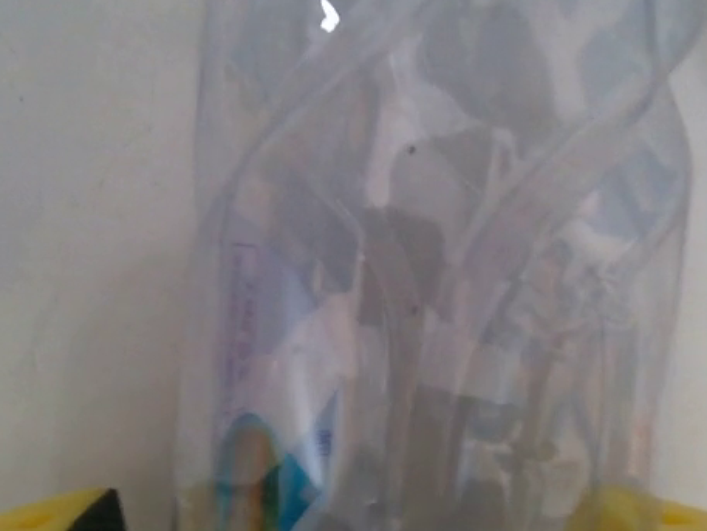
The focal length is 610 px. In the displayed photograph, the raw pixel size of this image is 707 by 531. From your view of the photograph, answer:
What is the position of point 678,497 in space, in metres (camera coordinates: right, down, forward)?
(0.055, 0.040, 0.103)

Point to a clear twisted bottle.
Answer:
(443, 308)

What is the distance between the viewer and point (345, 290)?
0.318 ft

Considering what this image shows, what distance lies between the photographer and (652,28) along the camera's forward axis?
0.340ft

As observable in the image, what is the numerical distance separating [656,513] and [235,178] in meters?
0.08

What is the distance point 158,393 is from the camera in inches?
3.91

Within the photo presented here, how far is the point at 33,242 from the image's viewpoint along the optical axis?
0.10m

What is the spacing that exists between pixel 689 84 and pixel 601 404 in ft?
0.18

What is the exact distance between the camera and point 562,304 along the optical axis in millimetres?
100

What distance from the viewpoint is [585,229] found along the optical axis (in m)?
0.10

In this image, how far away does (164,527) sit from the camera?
0.10 m

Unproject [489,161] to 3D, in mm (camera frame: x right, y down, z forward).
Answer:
(22, -17, 100)

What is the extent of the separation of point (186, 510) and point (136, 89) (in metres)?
0.07

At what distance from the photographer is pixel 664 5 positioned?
104mm

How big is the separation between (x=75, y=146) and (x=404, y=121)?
0.05m
